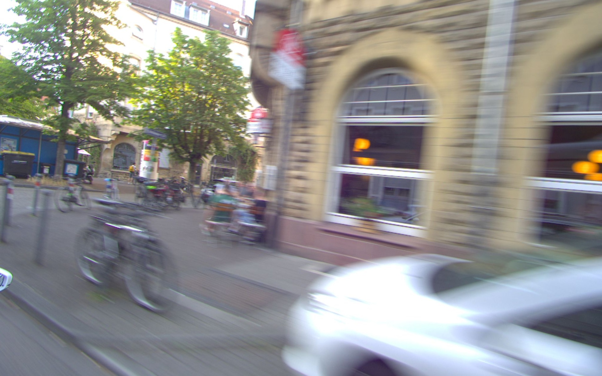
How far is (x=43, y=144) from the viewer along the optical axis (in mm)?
17400

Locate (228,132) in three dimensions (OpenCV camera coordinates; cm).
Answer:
(-511, -428, 2149)

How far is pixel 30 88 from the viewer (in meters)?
13.7

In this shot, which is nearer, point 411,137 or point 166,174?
point 411,137

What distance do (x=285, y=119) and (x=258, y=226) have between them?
2.30 metres

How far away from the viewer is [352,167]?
21.0 feet

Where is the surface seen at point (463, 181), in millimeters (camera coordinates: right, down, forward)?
(2487, -223, 4787)

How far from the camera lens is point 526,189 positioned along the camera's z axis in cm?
442

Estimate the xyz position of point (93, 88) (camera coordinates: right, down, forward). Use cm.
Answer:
(-1036, -513, 1532)

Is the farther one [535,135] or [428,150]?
[428,150]

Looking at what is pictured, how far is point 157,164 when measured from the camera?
25.5 metres

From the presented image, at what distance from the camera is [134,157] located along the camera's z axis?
2946 centimetres

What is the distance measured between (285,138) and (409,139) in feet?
18.5

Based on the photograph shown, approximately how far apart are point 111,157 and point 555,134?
105 ft

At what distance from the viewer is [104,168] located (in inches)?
1111

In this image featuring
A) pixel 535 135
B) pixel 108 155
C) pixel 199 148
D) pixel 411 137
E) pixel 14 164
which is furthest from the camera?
pixel 108 155

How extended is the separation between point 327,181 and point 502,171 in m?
2.90

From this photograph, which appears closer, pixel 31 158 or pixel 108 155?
pixel 31 158

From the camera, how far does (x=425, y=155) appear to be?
19.0 feet

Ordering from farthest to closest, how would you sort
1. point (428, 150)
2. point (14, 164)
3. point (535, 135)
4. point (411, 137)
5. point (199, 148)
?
point (199, 148) → point (14, 164) → point (411, 137) → point (428, 150) → point (535, 135)

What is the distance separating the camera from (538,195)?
485 cm

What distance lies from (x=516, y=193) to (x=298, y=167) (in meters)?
3.68

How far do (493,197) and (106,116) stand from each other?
742 inches
